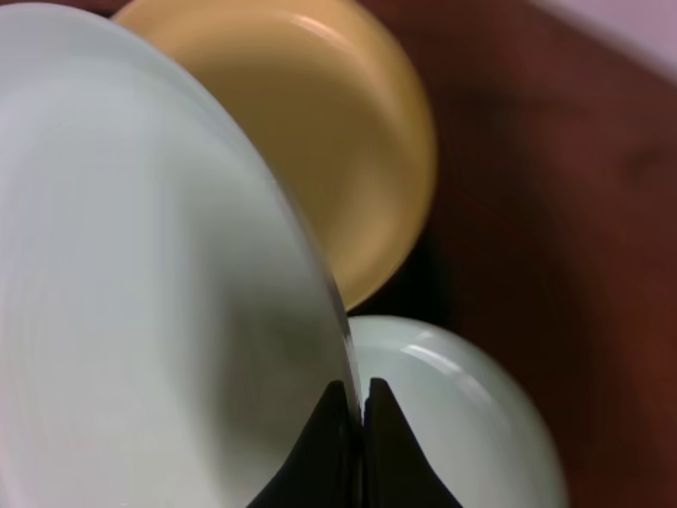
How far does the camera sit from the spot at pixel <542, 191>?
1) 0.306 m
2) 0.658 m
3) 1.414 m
1) 0.306 m
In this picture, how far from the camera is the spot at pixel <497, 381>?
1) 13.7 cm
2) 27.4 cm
2) 27.4 cm
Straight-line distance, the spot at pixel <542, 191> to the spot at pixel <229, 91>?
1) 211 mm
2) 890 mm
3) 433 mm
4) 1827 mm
1) 211 mm
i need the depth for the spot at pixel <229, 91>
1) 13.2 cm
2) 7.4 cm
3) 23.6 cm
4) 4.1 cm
3) 23.6 cm
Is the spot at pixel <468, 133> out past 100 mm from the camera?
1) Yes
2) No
1) Yes
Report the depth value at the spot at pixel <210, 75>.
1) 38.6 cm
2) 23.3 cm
2) 23.3 cm
